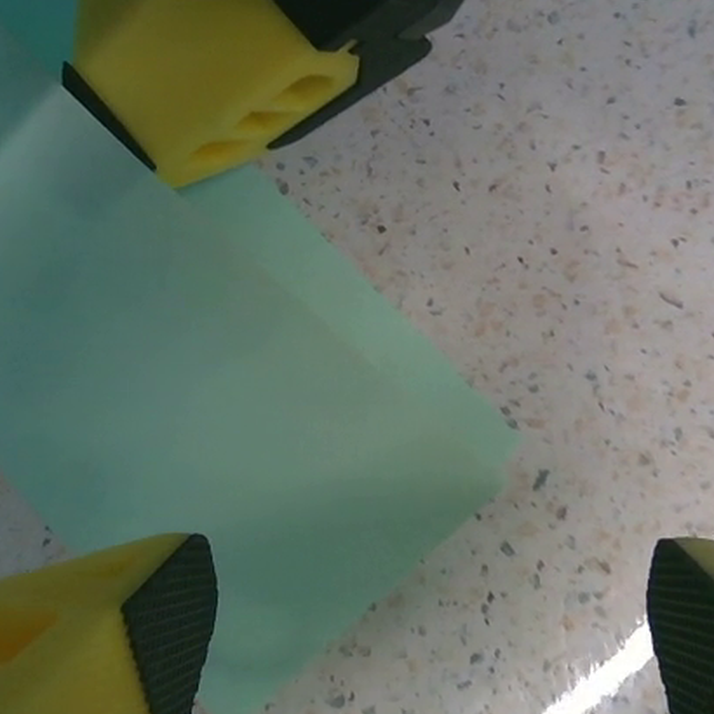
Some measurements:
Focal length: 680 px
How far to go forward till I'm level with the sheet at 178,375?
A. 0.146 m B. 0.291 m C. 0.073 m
C. 0.073 m
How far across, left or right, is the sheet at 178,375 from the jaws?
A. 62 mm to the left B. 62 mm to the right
A. 62 mm to the left
